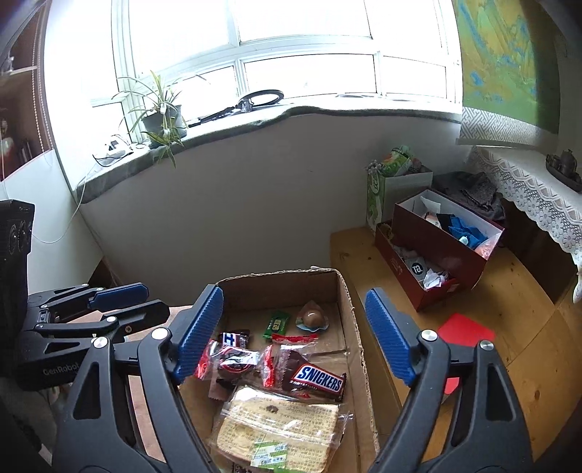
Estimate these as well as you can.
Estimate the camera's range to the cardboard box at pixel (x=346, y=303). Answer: About 22.4 centimetres.
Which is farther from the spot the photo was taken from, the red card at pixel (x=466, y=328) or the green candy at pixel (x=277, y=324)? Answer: The red card.
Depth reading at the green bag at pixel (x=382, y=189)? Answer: About 63.0 centimetres.
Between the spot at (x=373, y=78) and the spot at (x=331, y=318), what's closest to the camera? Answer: The spot at (x=331, y=318).
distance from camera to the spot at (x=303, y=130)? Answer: About 59.6 centimetres.
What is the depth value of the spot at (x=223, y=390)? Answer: About 19.7 centimetres.
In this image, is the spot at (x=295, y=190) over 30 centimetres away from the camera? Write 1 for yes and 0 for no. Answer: 1
